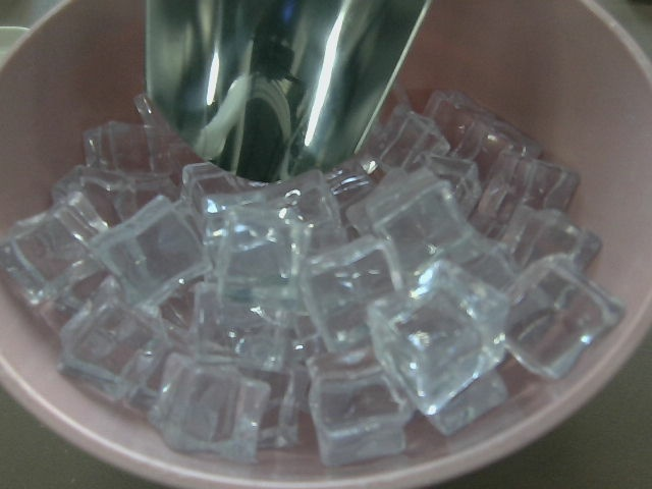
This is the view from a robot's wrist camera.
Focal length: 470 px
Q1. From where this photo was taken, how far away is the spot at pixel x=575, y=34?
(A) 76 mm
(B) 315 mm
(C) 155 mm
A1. C

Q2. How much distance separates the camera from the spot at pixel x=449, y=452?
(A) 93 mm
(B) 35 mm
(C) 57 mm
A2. A

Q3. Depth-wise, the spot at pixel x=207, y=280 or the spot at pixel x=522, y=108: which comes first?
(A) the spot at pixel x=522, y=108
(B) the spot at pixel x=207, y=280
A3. B

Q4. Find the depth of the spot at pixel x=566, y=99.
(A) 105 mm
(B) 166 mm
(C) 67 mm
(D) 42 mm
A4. B

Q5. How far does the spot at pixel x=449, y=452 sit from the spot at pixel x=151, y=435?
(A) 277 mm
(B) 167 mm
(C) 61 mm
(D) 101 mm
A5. C

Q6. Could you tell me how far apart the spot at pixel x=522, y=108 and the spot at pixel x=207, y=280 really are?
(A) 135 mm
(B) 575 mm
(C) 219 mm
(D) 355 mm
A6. A

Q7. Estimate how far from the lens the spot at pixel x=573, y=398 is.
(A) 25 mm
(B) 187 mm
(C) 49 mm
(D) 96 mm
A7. D

